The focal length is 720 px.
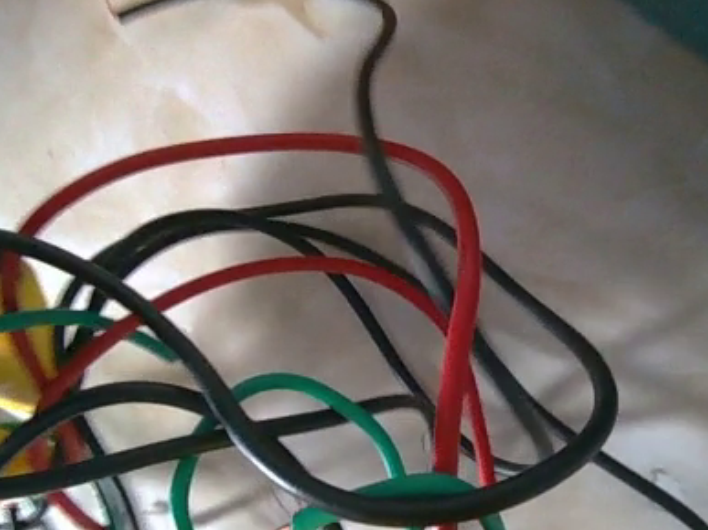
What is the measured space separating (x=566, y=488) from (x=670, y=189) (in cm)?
6.9

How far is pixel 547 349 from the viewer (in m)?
0.155

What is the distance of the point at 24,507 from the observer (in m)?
0.203

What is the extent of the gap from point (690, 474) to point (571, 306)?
4.3cm

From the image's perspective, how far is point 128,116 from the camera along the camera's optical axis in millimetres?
206

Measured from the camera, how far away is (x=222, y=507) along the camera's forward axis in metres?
0.182

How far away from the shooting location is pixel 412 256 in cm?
16.8

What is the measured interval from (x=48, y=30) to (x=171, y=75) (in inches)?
1.81

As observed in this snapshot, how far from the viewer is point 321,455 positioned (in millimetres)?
173

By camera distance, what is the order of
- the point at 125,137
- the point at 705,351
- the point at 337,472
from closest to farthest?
1. the point at 705,351
2. the point at 337,472
3. the point at 125,137

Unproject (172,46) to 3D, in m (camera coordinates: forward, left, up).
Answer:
(0.203, 0.048, 0.058)

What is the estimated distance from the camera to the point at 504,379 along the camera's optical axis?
156 mm

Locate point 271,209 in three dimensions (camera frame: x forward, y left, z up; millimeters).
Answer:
(184, 20, 14)

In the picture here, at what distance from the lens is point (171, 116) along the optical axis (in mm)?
201

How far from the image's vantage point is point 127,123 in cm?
20.6

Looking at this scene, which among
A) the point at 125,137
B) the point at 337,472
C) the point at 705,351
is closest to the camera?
the point at 705,351

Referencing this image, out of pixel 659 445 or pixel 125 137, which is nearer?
pixel 659 445

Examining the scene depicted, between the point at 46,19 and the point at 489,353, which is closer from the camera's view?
the point at 489,353

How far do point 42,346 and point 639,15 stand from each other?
14.3 cm

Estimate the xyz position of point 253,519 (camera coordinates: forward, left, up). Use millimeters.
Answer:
(178, 25, -63)

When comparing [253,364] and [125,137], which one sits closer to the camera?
[253,364]

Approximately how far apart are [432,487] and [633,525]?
0.081 meters

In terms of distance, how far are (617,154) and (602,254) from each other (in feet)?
0.073
